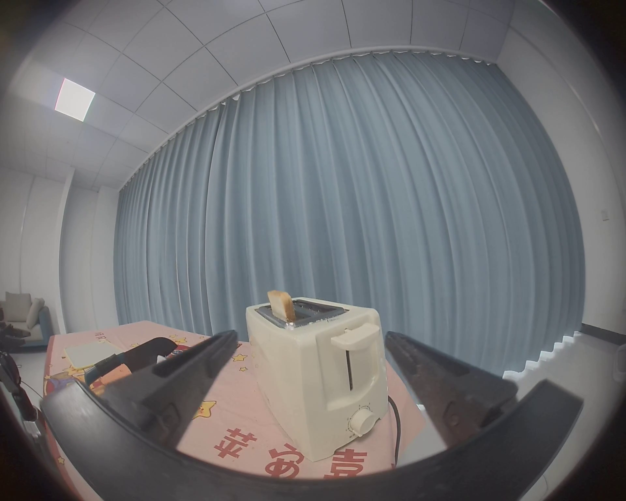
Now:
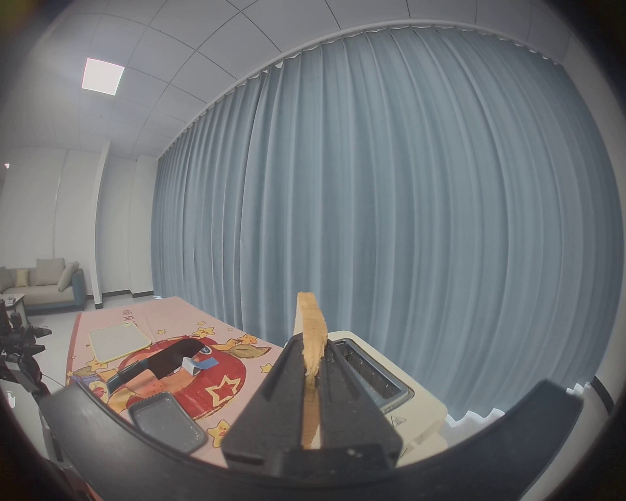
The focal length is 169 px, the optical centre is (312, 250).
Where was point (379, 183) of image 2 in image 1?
[326, 195]
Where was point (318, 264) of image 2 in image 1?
[280, 273]
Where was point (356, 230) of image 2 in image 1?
[310, 238]
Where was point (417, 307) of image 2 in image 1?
[377, 297]
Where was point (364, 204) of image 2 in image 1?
[314, 214]
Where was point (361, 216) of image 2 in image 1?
[314, 225]
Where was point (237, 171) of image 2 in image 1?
[199, 197]
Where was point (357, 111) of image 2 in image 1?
[303, 136]
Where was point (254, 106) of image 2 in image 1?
[213, 136]
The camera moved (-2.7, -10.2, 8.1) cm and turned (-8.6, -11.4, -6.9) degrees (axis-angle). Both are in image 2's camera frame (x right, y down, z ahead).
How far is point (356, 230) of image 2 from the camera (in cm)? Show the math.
Same point in image 1: (310, 238)
Lens distortion: small
Corrected for the turn = (310, 238) rotated by (8.6, 11.4, 6.9) degrees = (347, 213)
Shift in y = 213 − 230 = -17 px
Pixels from centre = 213 − 250 = -37 px
Depth = (focal length × move down − pixels from centre × move ahead) ÷ shift = (169 × (-10.2) − (-37) × 8.1) ÷ (-17) = (-1723.8 − (-299.7)) ÷ (-17) = -1424.1 ÷ (-17) = 83.8 cm
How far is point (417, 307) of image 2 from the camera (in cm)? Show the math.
Same point in image 1: (377, 297)
Lens distortion: too large to triangulate
Depth by eye ≈ 74.3 cm
